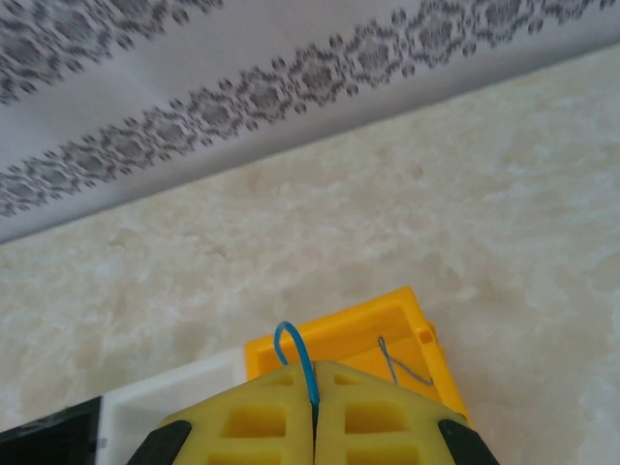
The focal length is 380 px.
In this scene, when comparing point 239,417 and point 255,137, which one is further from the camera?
point 255,137

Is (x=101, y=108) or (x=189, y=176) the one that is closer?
(x=101, y=108)

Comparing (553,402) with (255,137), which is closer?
(553,402)

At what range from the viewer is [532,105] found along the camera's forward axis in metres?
0.36

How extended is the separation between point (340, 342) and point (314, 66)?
0.879 feet

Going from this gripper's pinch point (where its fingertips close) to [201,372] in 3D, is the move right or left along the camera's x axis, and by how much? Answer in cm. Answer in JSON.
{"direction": "left", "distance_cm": 7.7}

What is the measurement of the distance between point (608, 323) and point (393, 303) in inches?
6.10

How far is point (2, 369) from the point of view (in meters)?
0.45

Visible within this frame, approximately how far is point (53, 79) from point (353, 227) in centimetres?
32.9

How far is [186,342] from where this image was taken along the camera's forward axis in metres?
0.38

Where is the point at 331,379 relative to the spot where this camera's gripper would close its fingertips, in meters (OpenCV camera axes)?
(0.004, -0.005, -0.013)

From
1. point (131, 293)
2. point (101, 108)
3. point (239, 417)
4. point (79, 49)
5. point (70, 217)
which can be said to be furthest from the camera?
point (70, 217)

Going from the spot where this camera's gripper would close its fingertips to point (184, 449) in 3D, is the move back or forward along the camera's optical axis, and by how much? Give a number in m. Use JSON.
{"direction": "back", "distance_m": 0.037}

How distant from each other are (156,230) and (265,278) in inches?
7.06

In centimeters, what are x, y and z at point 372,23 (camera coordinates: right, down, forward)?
(5.7, -19.5, 34.6)

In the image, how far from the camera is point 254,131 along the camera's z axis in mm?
441

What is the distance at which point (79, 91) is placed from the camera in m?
0.38

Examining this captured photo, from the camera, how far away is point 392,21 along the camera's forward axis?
13.59 inches

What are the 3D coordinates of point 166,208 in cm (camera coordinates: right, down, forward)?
(-18.3, -3.5, 48.3)

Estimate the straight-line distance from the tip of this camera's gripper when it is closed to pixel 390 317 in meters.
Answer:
0.17

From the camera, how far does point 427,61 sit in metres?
0.38

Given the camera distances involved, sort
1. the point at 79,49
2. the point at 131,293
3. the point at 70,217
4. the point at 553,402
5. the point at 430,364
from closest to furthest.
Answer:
the point at 430,364
the point at 553,402
the point at 79,49
the point at 131,293
the point at 70,217

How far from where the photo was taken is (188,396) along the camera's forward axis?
28.4 cm

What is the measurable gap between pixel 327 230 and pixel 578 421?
0.24 m

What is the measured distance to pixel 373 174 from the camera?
392 millimetres

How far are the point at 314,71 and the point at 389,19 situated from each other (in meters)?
0.08

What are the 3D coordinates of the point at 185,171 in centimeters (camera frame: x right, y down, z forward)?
(-16.1, -8.3, 49.1)
